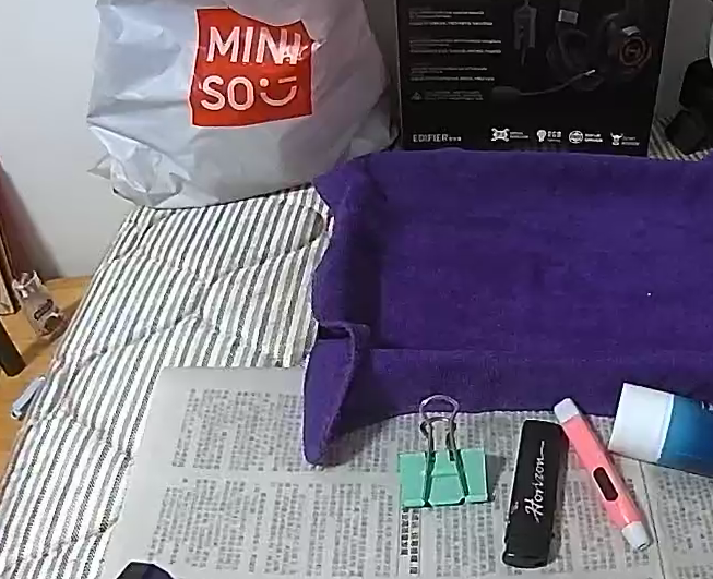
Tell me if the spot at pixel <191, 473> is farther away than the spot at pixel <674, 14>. no
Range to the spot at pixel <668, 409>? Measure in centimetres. 29.2
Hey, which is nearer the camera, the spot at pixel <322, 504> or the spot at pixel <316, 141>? spot at pixel <322, 504>
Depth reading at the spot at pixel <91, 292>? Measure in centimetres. 47.8
